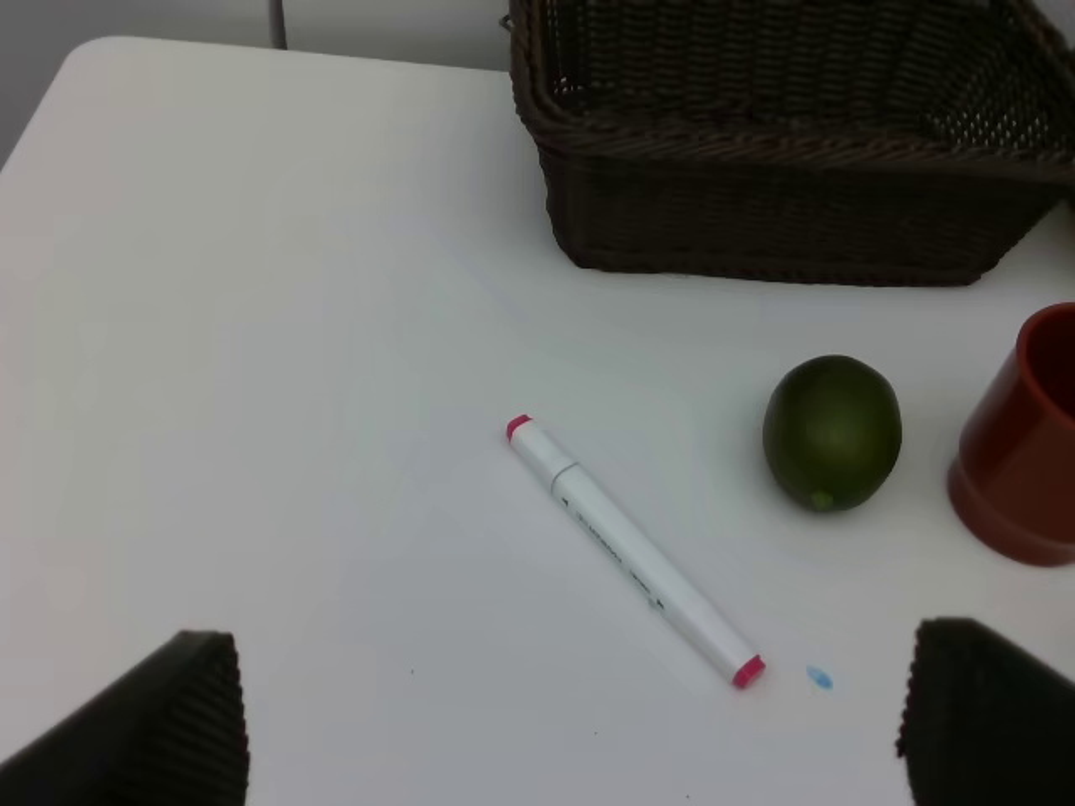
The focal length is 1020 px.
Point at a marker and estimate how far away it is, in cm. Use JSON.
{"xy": [630, 551], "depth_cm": 44.2}
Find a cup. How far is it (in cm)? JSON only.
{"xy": [1025, 444], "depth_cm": 41.2}
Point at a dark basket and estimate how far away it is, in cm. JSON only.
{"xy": [773, 151], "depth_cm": 45.9}
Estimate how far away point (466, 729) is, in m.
0.397
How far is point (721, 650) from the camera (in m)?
0.416
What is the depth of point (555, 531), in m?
0.459
